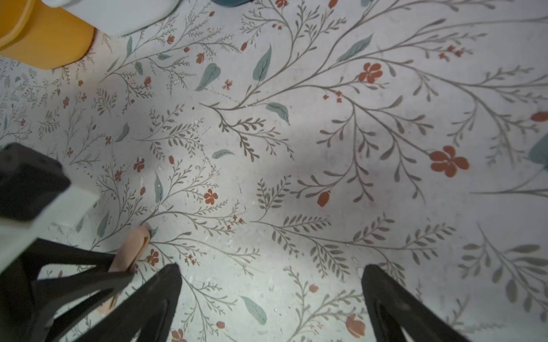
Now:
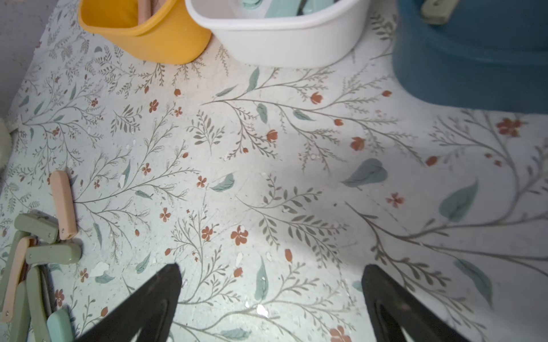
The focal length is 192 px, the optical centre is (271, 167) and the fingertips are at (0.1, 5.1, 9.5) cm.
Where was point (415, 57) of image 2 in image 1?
out of view
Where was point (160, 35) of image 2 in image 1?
[39, 34]
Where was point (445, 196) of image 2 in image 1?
[255, 66]
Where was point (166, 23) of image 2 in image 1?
[36, 23]
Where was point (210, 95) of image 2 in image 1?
[103, 73]
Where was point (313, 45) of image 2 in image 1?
out of view
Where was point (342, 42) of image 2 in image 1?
out of view
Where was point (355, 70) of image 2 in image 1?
[191, 7]
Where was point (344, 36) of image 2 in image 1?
out of view
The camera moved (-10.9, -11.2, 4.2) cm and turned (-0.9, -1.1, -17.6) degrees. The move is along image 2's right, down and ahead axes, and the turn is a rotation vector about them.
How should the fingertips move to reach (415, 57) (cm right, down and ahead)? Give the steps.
In image 1: out of view, so can't triangulate
Depth by eye ≈ 11.7 cm
Right of the camera ≈ 8.8 cm
Down from the camera ≈ -6.3 cm
Offset = (right, down, depth) − fingertips = (8.8, -6.3, 11.7) − (0.1, 5.1, 9.5) = (8.7, -11.4, 2.2) cm
Is that point where the fingertips would close? no
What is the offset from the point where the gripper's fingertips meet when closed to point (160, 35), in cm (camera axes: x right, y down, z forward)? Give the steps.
In image 1: (39, 34)
Lens distortion: small
Corrected for the turn = (39, 34) rotated by (0.9, 1.1, 17.6) degrees = (95, -31)
Disparity in y = -31 − 35 = -66 px
Pixels from centre = -31 − 167 = -198 px
Depth = (focal length × move down − pixels from centre × move ahead) ÷ disparity = (192 × (-11.2) − (-198) × 4.2) ÷ (-66) = (-2150.4 − (-831.6)) ÷ (-66) = -1318.8 ÷ (-66) = 20.0 cm
Right of the camera ≈ -11.6 cm
Down from the camera ≈ -12.9 cm
Offset = (right, down, depth) − fingertips = (-11.6, -12.9, 20.0) − (0.1, 5.1, 9.5) = (-11.7, -18.0, 10.5) cm
Is that point where the fingertips would close? no
